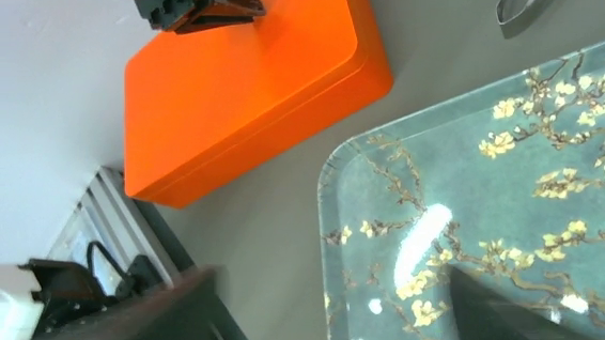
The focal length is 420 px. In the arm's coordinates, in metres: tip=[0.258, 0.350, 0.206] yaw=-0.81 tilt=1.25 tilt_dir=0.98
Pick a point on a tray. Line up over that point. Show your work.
Tray: pixel (329, 186)
Going straight down, the gripper lands at: (472, 312)
Error right in the image ≈ -0.119 m
Error up in the image ≈ 0.119 m
Image right, in the arm's axes = (cos(yaw), sin(yaw)) = (cos(-0.81), sin(-0.81)) = (0.689, -0.724)
Image up, in the arm's axes = (-sin(yaw), cos(yaw)) = (0.724, 0.689)
Move = error right × image right + error up × image up = -0.119 × (0.689, -0.724) + 0.119 × (0.724, 0.689) = (0.004, 0.168) m
Goal = tip + move = (0.258, 0.350) + (0.004, 0.168) = (0.262, 0.518) m
Length of the move = √(0.004² + 0.168²) = 0.168 m
Already lined up (within 0.02 m)? 0.168 ≥ 0.02, so no
